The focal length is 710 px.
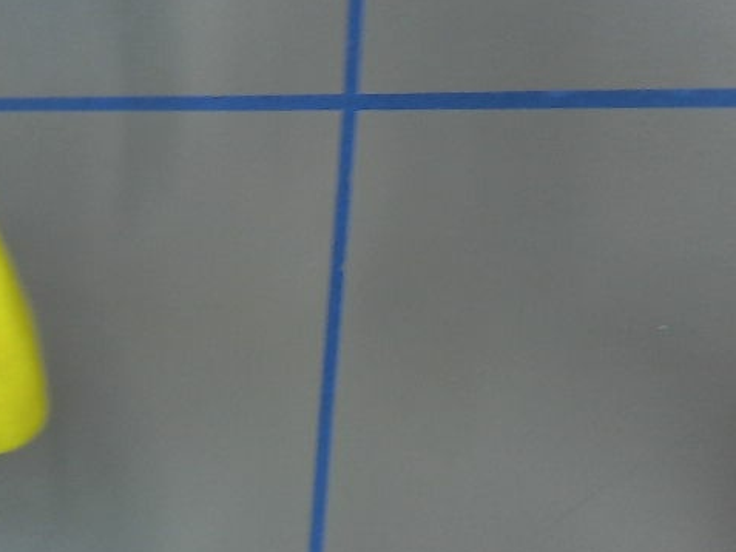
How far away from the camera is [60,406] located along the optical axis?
1.741ft

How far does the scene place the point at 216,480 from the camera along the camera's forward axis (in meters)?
0.491

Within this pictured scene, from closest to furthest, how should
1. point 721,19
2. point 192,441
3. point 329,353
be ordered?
point 721,19 < point 329,353 < point 192,441

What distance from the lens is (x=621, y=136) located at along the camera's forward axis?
0.400m

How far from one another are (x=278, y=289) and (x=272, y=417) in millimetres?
86

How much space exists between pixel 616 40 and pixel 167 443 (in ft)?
1.277

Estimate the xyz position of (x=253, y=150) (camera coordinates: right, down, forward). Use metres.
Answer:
(-0.076, -0.083, 0.471)

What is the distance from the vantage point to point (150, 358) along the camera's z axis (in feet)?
1.652

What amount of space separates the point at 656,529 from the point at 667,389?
80 mm

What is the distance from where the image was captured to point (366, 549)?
45.8 centimetres

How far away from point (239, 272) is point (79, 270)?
0.133 metres

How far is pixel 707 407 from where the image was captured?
392mm

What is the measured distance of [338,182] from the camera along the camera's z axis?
45.3 centimetres

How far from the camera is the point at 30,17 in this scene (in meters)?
0.525

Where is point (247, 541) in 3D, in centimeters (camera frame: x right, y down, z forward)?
(-8.3, 18.3, 48.5)

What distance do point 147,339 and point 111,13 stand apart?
233 millimetres

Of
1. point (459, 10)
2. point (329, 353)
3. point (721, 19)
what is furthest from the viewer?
point (329, 353)

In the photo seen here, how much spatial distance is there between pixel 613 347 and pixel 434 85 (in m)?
0.186

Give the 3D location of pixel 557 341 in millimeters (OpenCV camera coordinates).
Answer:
(110, 38, 415)

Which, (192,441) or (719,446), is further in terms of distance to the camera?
(192,441)

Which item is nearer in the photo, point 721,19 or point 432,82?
point 721,19

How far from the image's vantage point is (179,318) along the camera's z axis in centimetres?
49.5

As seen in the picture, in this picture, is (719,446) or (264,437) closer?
(719,446)
